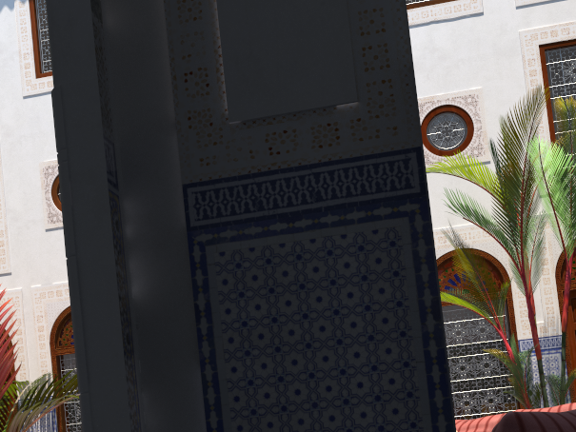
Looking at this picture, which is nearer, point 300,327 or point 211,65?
point 300,327

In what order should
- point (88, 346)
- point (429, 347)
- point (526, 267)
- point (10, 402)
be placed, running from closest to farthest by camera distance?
point (88, 346)
point (429, 347)
point (526, 267)
point (10, 402)

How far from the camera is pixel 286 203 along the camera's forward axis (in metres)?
1.67

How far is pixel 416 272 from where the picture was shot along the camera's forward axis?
1591mm

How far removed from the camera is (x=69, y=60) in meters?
1.49

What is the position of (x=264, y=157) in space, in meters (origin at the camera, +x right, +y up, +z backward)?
(-0.05, 0.11, -1.70)

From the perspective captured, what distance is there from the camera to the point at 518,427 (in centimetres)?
210

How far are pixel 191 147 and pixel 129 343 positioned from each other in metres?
0.41

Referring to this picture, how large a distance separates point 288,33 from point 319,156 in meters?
0.25

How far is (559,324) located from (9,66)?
4815mm

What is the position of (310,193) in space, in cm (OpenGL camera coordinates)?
(4, 4, -166)

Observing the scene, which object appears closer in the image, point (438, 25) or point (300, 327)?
point (300, 327)

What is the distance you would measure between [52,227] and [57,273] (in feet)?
1.22

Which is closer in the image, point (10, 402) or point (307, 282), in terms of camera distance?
point (307, 282)

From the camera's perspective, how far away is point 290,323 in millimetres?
1608

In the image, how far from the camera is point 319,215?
165 cm

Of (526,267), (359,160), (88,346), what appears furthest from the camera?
(526,267)

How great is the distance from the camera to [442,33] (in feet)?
21.7

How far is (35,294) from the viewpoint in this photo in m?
6.69

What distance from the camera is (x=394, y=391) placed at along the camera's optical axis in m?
1.54

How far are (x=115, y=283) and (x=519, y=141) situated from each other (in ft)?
15.0

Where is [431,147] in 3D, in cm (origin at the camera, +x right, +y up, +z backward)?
(107, 50, -644)

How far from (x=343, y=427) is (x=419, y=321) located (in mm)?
248
